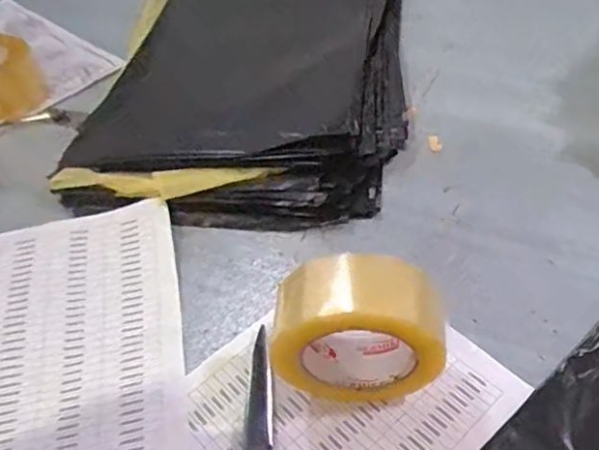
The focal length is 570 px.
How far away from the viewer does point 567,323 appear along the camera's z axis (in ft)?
1.419

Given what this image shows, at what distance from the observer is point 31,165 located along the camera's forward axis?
81.9cm

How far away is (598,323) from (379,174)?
26.2 cm

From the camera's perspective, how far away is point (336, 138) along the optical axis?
1.890ft

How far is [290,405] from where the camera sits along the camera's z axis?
432mm

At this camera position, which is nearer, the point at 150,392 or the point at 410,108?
the point at 150,392

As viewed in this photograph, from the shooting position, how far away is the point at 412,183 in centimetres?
58.1

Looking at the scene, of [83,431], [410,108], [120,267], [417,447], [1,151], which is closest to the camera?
[417,447]

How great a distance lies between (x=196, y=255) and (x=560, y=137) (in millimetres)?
404

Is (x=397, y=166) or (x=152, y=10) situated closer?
(x=397, y=166)

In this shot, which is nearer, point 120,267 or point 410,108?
point 120,267

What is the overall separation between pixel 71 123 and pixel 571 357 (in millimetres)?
675

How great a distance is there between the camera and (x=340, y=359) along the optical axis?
424mm

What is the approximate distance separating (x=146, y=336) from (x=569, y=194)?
1.377 ft

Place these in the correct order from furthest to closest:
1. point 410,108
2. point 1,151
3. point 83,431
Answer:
point 1,151 > point 410,108 > point 83,431

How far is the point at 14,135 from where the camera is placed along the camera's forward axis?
2.595 ft

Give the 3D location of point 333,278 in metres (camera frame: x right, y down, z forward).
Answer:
(0.024, 0.035, 0.364)

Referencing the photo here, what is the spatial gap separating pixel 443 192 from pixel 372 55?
0.215 m

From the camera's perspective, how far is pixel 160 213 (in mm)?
579

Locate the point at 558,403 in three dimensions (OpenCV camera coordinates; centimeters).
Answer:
(19.3, 13.2, 38.2)

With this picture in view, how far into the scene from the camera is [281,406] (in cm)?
42.9

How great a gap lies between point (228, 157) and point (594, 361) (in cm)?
40.2

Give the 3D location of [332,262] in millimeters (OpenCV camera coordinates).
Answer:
(24, 25, 368)
